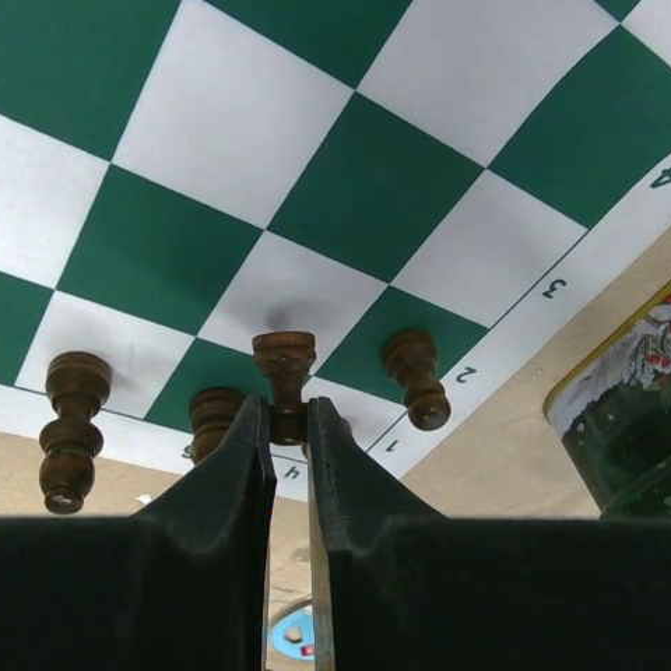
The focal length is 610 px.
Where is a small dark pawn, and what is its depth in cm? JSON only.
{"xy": [410, 350], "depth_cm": 16.7}
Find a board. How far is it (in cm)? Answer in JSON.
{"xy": [11, 182], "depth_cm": 12.6}
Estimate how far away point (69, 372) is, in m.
0.157
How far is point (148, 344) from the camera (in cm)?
16.2
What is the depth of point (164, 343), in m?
0.162
